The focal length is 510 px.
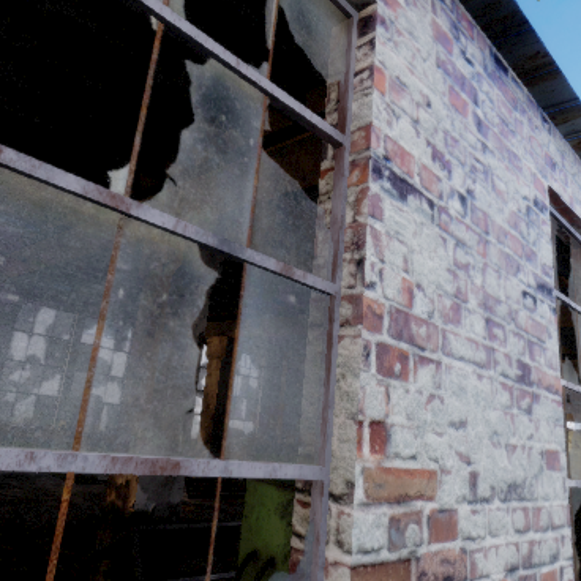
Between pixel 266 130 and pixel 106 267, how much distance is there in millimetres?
6581

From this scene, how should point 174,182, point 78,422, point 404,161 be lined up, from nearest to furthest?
point 404,161 < point 174,182 < point 78,422

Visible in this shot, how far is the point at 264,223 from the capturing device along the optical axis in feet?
22.5

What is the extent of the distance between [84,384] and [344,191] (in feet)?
79.8

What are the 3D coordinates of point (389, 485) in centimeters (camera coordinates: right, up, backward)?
(40, -82, -229)

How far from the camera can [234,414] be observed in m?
31.1

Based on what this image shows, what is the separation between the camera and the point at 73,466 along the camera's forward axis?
4.45 ft

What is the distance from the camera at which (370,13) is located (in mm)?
2691

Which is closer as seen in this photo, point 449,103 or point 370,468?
point 370,468

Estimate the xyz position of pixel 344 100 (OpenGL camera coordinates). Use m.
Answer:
(0.27, 0.99, -2.60)

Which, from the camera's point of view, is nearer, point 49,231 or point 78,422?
point 49,231

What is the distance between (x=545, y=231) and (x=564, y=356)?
37.1 feet

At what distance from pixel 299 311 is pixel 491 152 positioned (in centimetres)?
878

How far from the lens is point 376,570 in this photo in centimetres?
216

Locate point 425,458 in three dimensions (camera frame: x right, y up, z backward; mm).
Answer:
(610, -777, -2536)

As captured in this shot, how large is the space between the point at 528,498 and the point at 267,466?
2.21 meters

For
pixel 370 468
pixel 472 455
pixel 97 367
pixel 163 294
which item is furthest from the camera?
pixel 97 367

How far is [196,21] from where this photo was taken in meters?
3.40

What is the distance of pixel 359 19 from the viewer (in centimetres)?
274

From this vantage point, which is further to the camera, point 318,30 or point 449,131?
point 318,30

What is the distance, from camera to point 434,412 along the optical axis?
8.70 feet

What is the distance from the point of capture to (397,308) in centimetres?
249

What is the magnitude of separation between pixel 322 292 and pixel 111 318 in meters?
13.4
